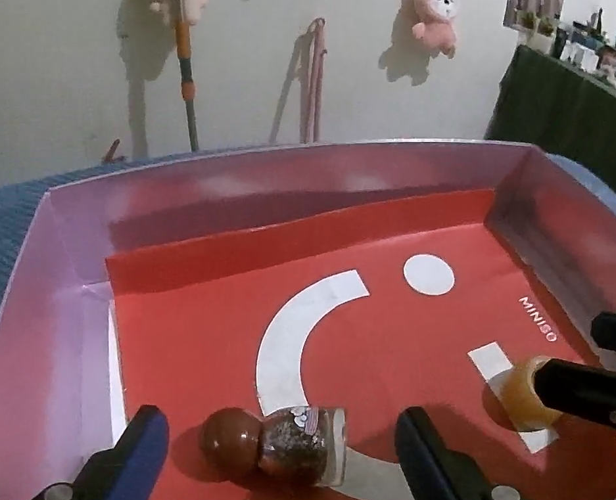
Q1. Could you check if the spot at pixel (294, 159) is closer to the camera than 47 centimeters? Reply YES or NO.
A1. YES

Q2. Tell me the distance from the camera to the toppled brown-capped jar at (283, 445). In centimetres, please.
A2. 13.0

Q3. Is the spot at pixel (519, 262) at a shallower depth than the spot at pixel (49, 214)? Reply YES or NO.
A3. NO

Q4. Is the spot at pixel (182, 138) nearer than 70 centimeters to the camera or not? Reply YES or NO.
A4. NO

Q5. what's the real distance the toppled brown-capped jar at (283, 445) to the spot at pixel (519, 262)
In centimetres, please.
A5. 20.7

Q6. the depth at the spot at pixel (256, 440), in centimetres?
A6. 13.4

Q7. Distance of the spot at pixel (181, 436) from the lens, in centimetres?
A7. 15.1

